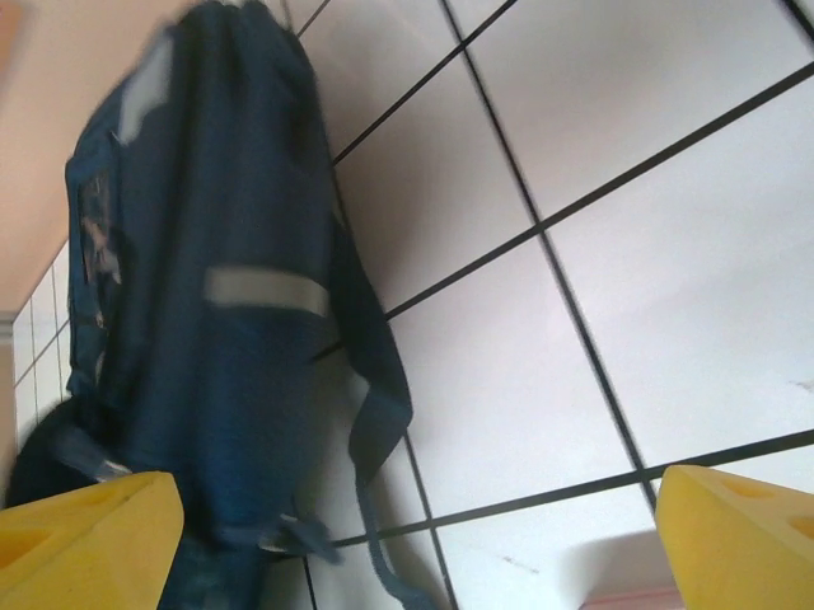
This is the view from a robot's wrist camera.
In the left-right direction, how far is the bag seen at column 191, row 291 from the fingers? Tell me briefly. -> Probably 8.2cm left.
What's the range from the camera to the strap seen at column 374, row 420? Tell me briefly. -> Close to 25.6cm.
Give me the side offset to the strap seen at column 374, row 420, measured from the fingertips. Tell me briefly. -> About 1.9cm left, I think.
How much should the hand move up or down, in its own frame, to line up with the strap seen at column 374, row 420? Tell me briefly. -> It's 9.2cm down in the gripper's frame.
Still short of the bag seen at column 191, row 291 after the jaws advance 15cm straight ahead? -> no
